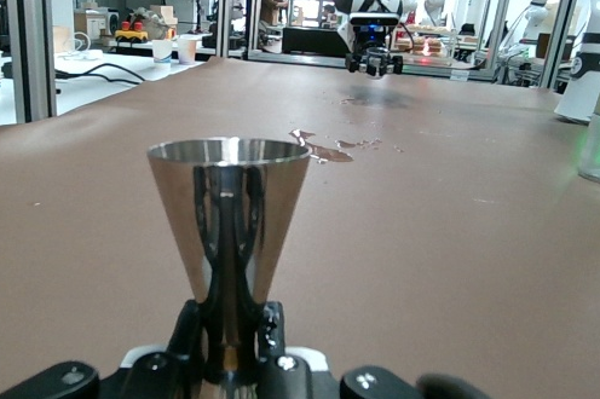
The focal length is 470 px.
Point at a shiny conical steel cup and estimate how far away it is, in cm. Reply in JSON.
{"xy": [229, 191], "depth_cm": 11.1}
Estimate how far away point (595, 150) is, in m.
0.612
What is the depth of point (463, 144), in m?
0.754
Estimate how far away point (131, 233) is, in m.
0.374
